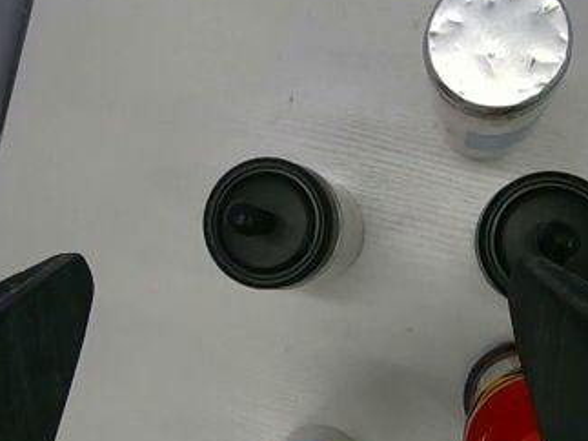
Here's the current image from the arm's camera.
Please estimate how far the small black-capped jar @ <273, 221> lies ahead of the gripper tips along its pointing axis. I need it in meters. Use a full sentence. In the pointing direction, the distance still to close between the jaws and the small black-capped jar @ <273, 221> is 0.113 m.
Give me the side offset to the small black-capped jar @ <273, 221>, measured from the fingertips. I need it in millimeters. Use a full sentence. The TCP must translate sideways to align with the small black-capped jar @ <273, 221>, by 19 mm to the left.
